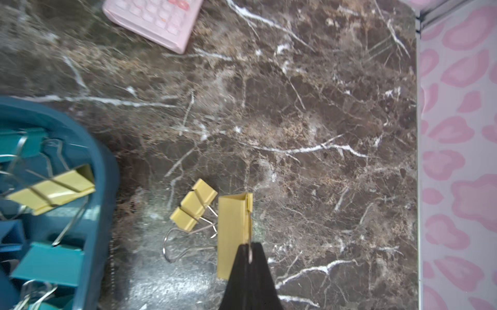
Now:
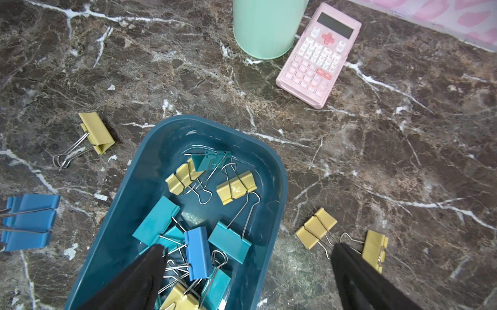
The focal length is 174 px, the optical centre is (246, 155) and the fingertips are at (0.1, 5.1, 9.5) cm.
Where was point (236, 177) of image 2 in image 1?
[48, 177]
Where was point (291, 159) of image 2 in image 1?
[153, 125]
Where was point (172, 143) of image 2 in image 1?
out of view
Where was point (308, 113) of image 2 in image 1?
[168, 60]
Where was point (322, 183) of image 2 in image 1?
[199, 148]
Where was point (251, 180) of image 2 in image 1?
[80, 177]
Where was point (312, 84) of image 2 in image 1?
[160, 16]
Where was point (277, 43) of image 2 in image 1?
out of view
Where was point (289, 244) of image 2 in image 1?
[166, 232]
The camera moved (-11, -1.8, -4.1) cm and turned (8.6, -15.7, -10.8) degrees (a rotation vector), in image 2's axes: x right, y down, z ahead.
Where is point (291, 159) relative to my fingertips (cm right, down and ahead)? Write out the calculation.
Same point in image 1: (153, 125)
Lens distortion: small
Without the rotation = (153, 125) rotated by (-8.6, 15.7, 10.8) degrees = (213, 142)
Shift in x = 213 - 291 = -78 px
Pixels from centre = 213 - 246 = -33 px
Depth = (focal length * move right - pixels from centre * move ahead) / shift = (174 * (-11) - (-33) * (-4.1)) / (-78) = (-1914 - 135.3) / (-78) = -2049.3 / (-78) = 26.3 cm
Right of the camera = (x - centre x) * depth / focal length = (291 - 246) * 26.3 / 174 = 6.8 cm
Down from the camera = (y - centre y) * depth / focal length = (159 - 155) * 26.3 / 174 = 0.6 cm
From the fingertips = (right, down, depth) - fingertips = (6.8, 0.6, 26.3) - (0.1, 5.1, 9.5) = (6.7, -4.5, 16.8) cm
Between the fingers? no
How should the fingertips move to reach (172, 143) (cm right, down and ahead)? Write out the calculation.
Same point in image 1: out of view, so can't triangulate
Estimated depth ≈ 22.5 cm
Right of the camera = (x - centre x) * depth / focal length = (172 - 246) * 22.5 / 174 = -9.6 cm
Down from the camera = (y - centre y) * depth / focal length = (143 - 155) * 22.5 / 174 = -1.6 cm
From the fingertips = (right, down, depth) - fingertips = (-9.6, -1.6, 22.5) - (0.1, 5.1, 9.5) = (-9.7, -6.7, 13.0) cm
Between the fingers? no
